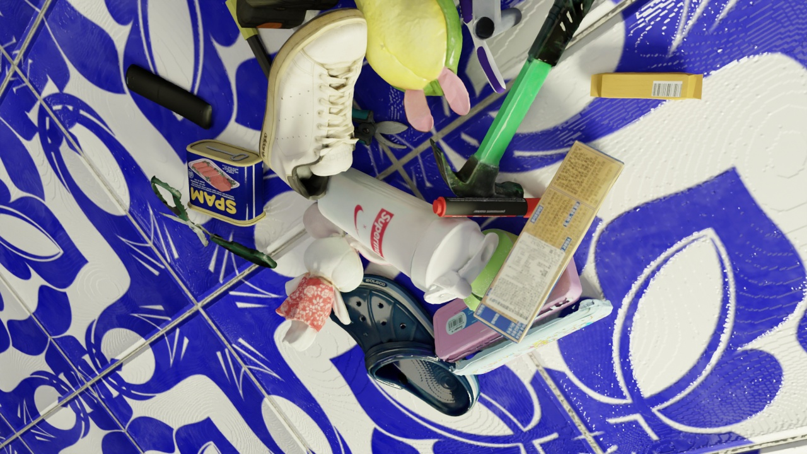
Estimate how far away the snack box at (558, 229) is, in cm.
59.2
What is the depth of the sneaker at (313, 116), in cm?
61.6
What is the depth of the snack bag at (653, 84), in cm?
55.3
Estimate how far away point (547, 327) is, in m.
0.665
